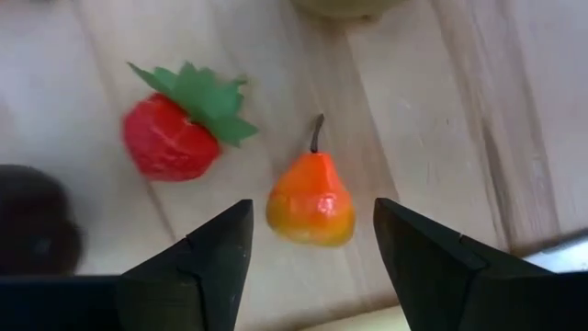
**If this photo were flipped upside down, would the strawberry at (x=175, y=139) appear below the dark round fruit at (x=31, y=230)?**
yes

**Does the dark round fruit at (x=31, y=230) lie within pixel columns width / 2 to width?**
no

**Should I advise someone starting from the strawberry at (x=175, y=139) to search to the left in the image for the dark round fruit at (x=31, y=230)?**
yes

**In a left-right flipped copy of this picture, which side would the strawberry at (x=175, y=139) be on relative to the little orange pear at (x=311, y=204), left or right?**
right

